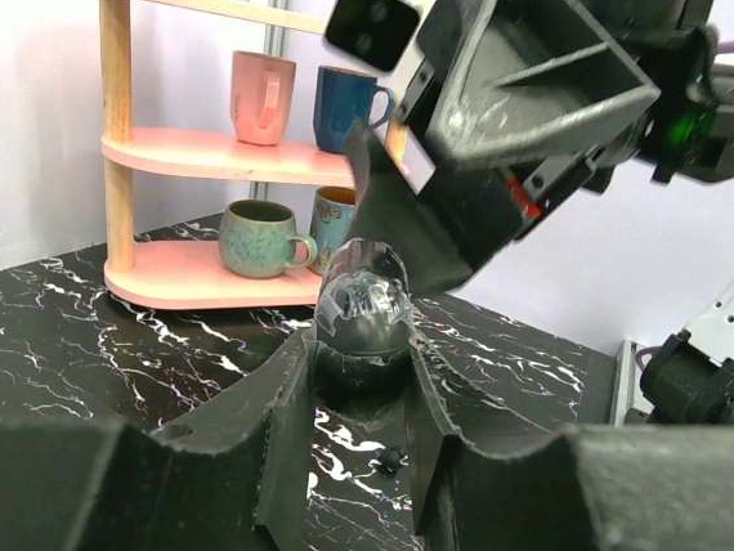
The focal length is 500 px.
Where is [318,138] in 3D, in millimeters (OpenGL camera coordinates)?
(-69, 196, -718)

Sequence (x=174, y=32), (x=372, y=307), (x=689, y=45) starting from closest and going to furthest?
(x=372, y=307), (x=689, y=45), (x=174, y=32)

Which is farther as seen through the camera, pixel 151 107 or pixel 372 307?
pixel 151 107

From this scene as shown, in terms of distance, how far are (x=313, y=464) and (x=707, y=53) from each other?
0.904ft

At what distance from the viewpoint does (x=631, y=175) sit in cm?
72.4

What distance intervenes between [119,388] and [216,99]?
1.851ft

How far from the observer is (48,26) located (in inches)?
23.21

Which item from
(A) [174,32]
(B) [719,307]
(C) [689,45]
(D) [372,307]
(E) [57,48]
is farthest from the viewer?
(A) [174,32]

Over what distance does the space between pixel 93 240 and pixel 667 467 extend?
83.9 cm

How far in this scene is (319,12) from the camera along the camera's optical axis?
0.869 meters

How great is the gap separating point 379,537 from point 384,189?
0.294m

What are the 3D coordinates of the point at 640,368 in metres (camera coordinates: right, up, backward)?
(0.388, -0.132, -0.706)

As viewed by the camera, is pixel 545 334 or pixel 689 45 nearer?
pixel 689 45

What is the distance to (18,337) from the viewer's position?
0.527m

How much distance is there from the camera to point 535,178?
20.3 centimetres

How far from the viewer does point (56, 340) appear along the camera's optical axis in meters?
0.535

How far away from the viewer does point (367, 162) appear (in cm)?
24.0

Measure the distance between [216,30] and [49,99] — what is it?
1.002 ft

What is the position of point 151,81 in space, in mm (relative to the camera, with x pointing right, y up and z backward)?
(-321, 289, -742)

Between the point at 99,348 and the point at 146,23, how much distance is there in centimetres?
46.6

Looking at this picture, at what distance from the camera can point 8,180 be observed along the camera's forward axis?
0.613 metres

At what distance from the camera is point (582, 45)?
0.166m
